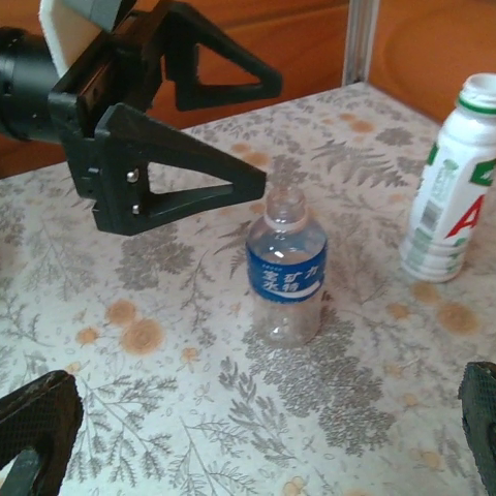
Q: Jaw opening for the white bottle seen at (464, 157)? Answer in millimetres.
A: 52
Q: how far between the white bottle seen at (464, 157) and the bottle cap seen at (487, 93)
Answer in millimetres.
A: 49
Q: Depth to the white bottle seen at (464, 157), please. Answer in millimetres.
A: 319
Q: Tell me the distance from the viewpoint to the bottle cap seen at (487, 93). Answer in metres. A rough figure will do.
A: 0.29
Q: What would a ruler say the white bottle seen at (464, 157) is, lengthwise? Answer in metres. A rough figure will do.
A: 0.20
